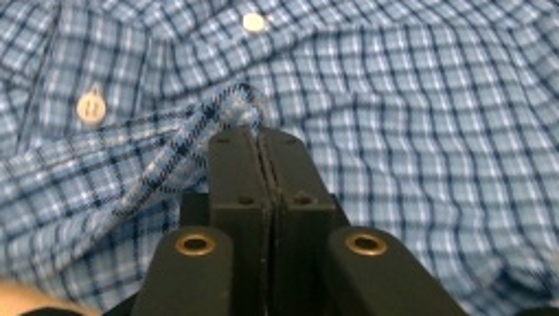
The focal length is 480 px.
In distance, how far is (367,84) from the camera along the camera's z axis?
215 millimetres

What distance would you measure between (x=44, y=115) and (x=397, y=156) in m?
0.142

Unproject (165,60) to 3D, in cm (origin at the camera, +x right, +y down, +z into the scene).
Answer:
(-5.0, -4.3, 20.2)

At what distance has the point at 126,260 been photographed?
161 mm

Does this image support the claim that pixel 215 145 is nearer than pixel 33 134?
Yes

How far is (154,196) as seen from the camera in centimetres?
16.2

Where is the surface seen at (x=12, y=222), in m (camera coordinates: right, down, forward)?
(-0.095, 0.023, 0.159)

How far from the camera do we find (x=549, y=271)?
184 mm

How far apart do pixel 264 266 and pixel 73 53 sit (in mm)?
145

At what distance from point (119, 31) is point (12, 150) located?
2.59 inches

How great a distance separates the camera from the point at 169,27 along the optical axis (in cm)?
21.0

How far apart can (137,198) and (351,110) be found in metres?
0.098

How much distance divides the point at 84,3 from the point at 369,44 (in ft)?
0.440

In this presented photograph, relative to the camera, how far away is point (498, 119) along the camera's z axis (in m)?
0.213

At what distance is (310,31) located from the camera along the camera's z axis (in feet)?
0.720

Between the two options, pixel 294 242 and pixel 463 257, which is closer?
pixel 294 242

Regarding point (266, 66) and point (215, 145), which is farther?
point (266, 66)

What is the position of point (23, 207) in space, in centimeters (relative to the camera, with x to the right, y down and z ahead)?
(-9.2, 1.8, 16.0)

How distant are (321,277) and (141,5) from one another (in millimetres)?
177

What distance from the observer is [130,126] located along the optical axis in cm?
18.4

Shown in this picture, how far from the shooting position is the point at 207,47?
0.209 m
